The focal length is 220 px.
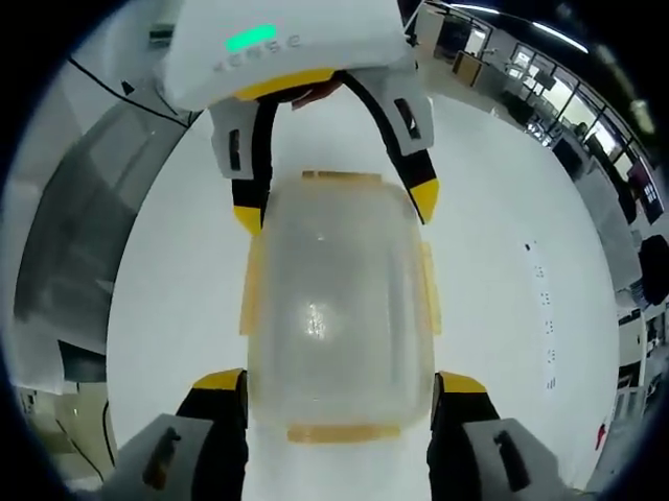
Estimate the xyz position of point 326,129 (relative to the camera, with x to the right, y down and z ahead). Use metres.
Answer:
(-0.014, -0.214, 0.297)

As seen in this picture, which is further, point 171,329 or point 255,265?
point 171,329

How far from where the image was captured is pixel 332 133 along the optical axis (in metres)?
0.29

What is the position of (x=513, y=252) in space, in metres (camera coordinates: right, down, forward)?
(0.249, -0.020, 0.234)

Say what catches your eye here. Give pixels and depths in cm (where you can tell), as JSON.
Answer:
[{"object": "white table", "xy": [523, 344]}, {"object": "container", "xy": [337, 303], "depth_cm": 12.1}]

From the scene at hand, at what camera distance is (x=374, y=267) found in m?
0.13

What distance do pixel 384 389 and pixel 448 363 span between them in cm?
11.2

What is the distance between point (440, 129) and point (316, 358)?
0.44 meters

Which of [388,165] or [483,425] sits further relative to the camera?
[388,165]

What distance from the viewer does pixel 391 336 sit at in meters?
0.12

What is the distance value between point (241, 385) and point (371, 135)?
1.155ft

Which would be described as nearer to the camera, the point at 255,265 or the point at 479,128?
the point at 255,265

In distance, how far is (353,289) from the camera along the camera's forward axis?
0.407 feet

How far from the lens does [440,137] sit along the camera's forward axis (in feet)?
1.04

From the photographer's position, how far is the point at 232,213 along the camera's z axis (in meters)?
0.23

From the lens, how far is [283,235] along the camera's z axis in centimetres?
13.4

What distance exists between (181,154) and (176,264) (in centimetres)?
22.1

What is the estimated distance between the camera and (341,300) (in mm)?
122
